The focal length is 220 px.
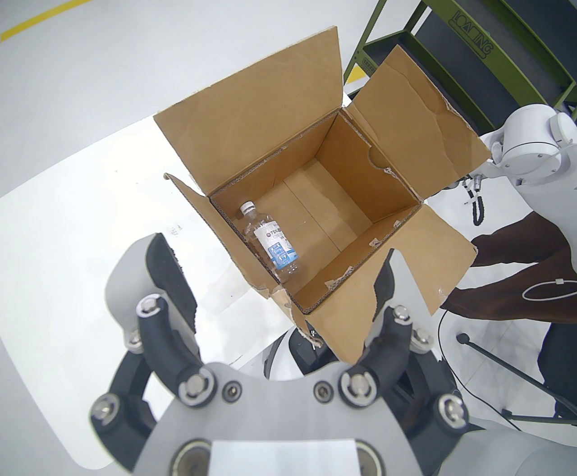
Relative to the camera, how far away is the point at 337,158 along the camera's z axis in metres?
0.486

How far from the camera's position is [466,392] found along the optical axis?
43.04 inches

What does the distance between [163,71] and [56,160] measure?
0.764 metres

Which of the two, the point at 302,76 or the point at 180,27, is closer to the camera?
the point at 302,76

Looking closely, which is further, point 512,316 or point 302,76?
point 512,316

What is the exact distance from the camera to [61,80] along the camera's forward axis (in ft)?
3.548

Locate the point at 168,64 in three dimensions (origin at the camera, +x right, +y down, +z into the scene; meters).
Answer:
(-0.669, -1.056, 1.216)

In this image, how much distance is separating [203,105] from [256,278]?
231 millimetres

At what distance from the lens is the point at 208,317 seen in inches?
17.39

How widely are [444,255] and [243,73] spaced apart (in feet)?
1.337

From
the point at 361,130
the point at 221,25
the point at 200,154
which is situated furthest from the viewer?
the point at 221,25

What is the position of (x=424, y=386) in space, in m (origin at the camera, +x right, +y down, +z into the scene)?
(0.052, 0.053, 0.074)

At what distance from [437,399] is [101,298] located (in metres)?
0.541

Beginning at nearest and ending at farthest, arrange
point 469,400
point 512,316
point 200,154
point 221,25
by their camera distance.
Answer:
point 200,154 < point 512,316 < point 469,400 < point 221,25

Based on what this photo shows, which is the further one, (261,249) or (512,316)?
(512,316)

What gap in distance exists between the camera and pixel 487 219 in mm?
1394

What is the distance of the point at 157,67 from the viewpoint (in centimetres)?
120.0

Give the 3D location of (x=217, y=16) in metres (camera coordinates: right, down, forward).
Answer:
(-0.427, -1.520, 1.353)

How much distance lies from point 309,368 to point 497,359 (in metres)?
1.109

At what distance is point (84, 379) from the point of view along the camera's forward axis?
380 millimetres

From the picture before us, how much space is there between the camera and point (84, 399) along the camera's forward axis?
0.373 metres

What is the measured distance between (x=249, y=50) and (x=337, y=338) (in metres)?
1.748

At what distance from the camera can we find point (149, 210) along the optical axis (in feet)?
1.507
